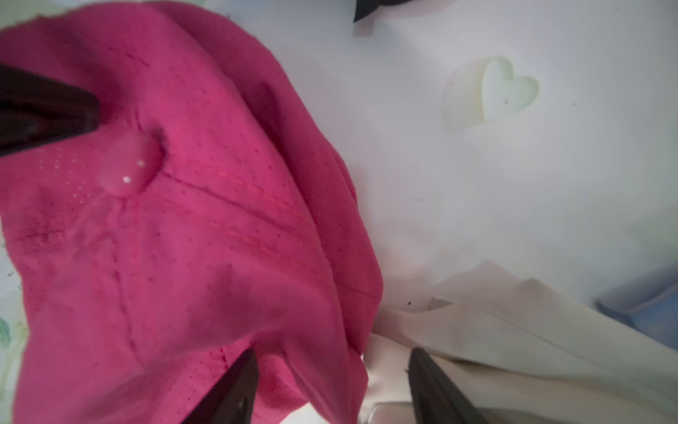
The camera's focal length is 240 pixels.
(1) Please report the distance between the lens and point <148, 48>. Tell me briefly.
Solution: Roughly 79 mm from the viewpoint.
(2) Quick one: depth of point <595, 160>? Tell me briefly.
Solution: 142 mm, roughly.
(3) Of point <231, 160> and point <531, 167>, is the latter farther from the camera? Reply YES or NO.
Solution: YES.
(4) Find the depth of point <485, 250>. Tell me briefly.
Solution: Roughly 149 mm from the viewpoint.
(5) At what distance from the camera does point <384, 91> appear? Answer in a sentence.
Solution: It's roughly 151 mm from the lens.
